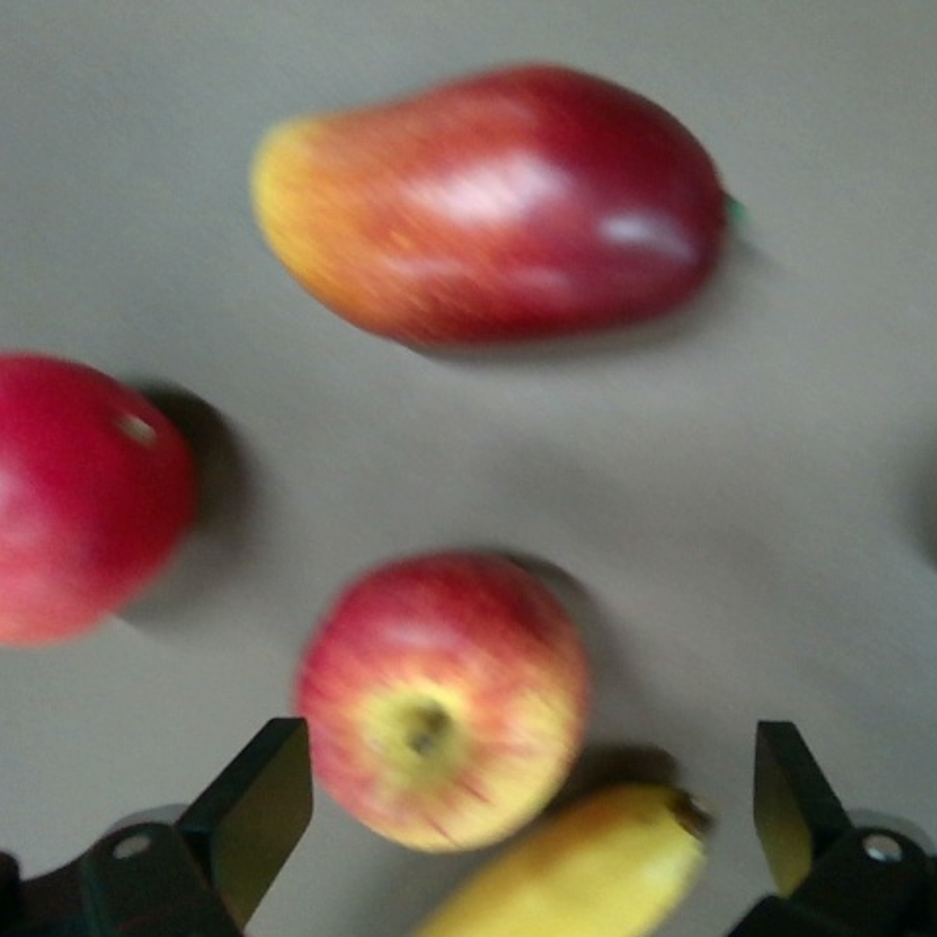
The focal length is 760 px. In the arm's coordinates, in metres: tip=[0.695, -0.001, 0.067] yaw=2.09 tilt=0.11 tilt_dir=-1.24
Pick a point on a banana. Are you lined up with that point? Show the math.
Banana: pixel (606, 867)
Spot straight below the gripper: (539, 745)
Offset right in the picture ≈ 0.012 m
Offset up in the picture ≈ -0.048 m
Picture right, in the arm's axes = (cos(yaw), sin(yaw)) = (cos(2.09), sin(2.09)) = (-0.496, 0.868)
Picture up, in the arm's axes = (-sin(yaw), cos(yaw)) = (-0.868, -0.496)
Move = offset right × picture right + offset up × picture up = 0.012 × (-0.496, 0.868) + (-0.048) × (-0.868, -0.496) = (0.036, 0.034) m
Target = tip + move = (0.695, -0.001) + (0.036, 0.034) = (0.731, 0.033) m
Length of the move = √(0.036² + 0.034²) = 0.050 m
Lined up (within 0.02 m)? 0.050 ≥ 0.02, so no
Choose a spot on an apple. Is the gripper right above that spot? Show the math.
Apple: pixel (442, 682)
Spot straight below the gripper: (539, 745)
Offset right in the picture ≈ -0.022 m
Offset up in the picture ≈ 0.016 m
Picture right, in the arm's axes = (cos(yaw), sin(yaw)) = (cos(2.09), sin(2.09)) = (-0.496, 0.868)
Picture up, in the arm's axes = (-sin(yaw), cos(yaw)) = (-0.868, -0.496)
Move = offset right × picture right + offset up × picture up = -0.022 × (-0.496, 0.868) + 0.016 × (-0.868, -0.496) = (-0.003, -0.027) m
Target = tip + move = (0.695, -0.001) + (-0.003, -0.027) = (0.692, -0.028) m
Length of the move = √((-0.003)² + (-0.027)²) = 0.027 m
Lined up (within 0.02 m)? 0.027 ≥ 0.02, so no
